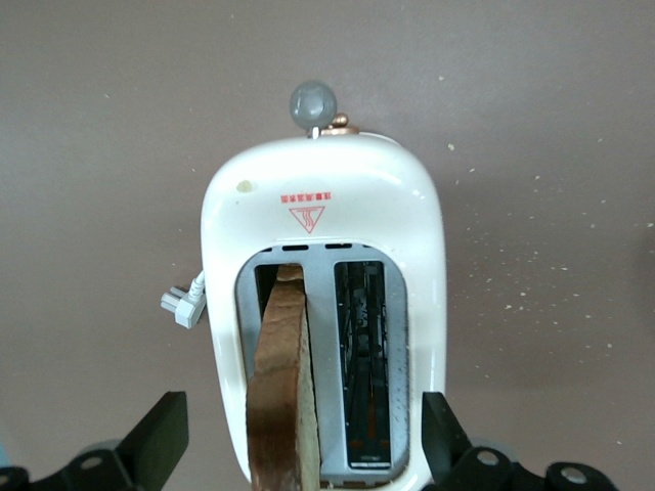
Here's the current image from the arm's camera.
Question: Given the toaster located at (x=325, y=307) and the bread slice located at (x=282, y=384), return the one farther from the camera.
Answer: the toaster

Question: Taking depth into account, what's the distance between the spot at (x=99, y=17) and the bread slice located at (x=282, y=384)?
Answer: 35.3 cm

Question: Is the spot at (x=366, y=114) out past 70 cm from the camera?
Answer: no

